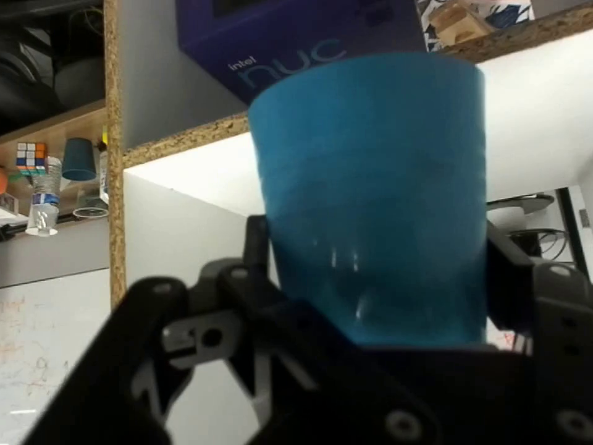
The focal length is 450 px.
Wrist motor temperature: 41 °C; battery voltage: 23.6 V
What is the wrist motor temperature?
The wrist motor temperature is 41 °C.

Please tell me the depth of the blue cup @ column 369, row 191 as seen from the camera.
around 13 cm

Find out if the spot at column 369, row 246 is farther than 9 cm from the camera
Yes or no?
yes

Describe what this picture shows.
A black robotic gripper holds a blue cup in front of white shelving with particleboard edges, with a purple Intel NUC box and various small items in the background.

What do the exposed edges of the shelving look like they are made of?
Particleboard

Compute the depth of the spot at column 302, row 200 in camera coordinates.
around 14 cm

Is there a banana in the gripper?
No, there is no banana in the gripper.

depth of the spot at column 338, row 101
around 13 cm

